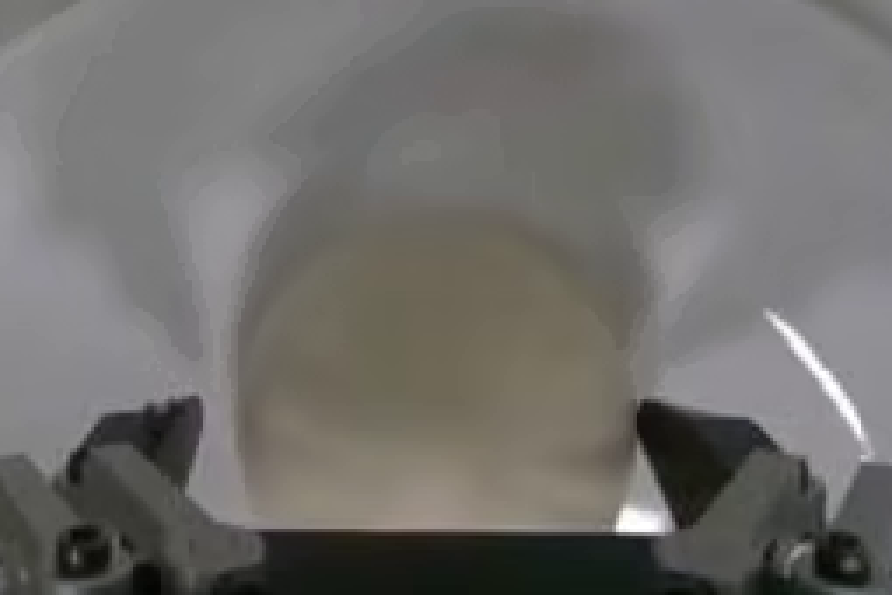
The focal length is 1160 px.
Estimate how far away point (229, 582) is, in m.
0.148
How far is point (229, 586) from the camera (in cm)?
14.8
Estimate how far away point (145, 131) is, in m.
0.241
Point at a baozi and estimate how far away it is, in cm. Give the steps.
Position in the image: (442, 362)
Endpoints: (239, 371), (631, 371)
Size in pixels = 631 - 239 = 392 px
Physical size: about 8.3 cm
Distance from the camera = focal length * physical size / size in pixels = 1160 * 8.3 / 392 = 24.6 cm
